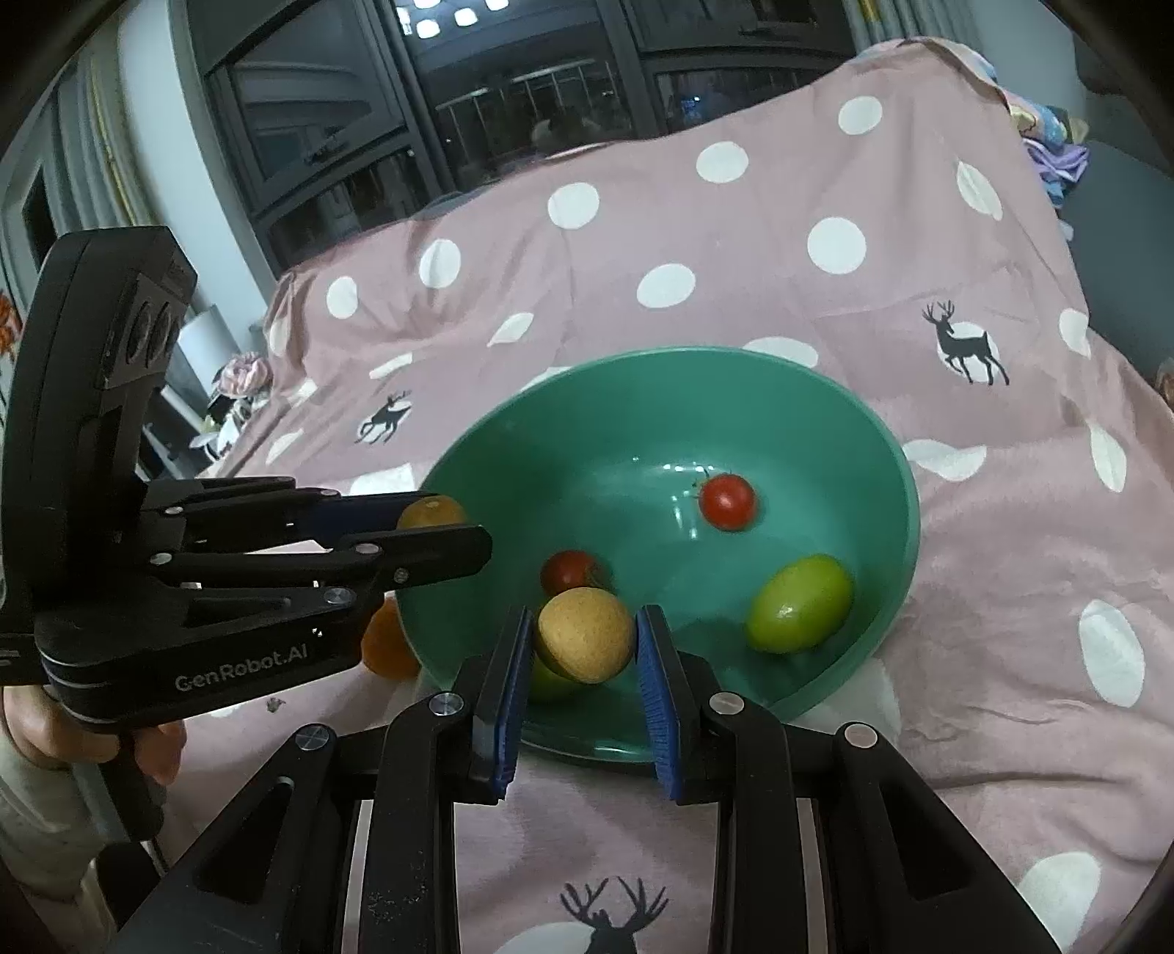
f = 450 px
Question: After rotating the frame by 180°, which direction from the tan round fruit located at (x=585, y=627), left or right, would you look to find the green fruit located at (x=805, y=601)?
Answer: left

Question: Which border of the frame, left or right, lies furthest from the green fruit located at (x=805, y=601)?
Answer: left

